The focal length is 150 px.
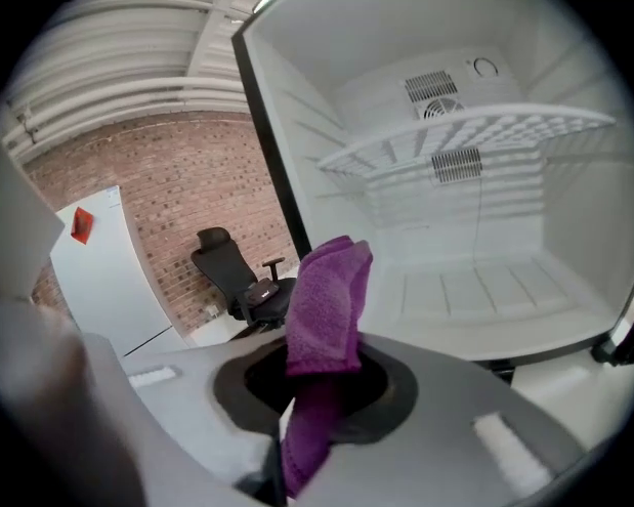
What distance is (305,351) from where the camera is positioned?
0.242ft

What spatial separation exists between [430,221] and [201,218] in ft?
5.44

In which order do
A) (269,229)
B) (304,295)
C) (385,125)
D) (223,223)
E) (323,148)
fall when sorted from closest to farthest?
(304,295) → (323,148) → (385,125) → (223,223) → (269,229)

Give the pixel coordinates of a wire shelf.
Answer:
[467,136]

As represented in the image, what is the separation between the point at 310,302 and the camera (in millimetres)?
86

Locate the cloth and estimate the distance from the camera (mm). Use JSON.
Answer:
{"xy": [329, 300], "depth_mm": 86}

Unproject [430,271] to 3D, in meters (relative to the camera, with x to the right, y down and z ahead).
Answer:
(0.217, 0.035, 0.258)

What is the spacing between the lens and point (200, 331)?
1173 millimetres

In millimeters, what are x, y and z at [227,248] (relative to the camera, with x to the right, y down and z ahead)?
(-809, -46, 1293)

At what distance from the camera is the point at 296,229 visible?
0.15m

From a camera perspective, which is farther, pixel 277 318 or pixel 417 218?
pixel 277 318

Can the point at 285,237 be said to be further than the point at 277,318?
Yes

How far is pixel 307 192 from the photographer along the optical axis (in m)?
0.14

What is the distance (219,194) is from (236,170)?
344mm

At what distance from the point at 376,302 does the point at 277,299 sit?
1.05 m

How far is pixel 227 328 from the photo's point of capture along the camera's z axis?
4.441ft

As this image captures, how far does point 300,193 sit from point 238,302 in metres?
1.17

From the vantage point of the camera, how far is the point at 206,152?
122.0 cm

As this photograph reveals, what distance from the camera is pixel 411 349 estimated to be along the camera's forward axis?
6.9 centimetres
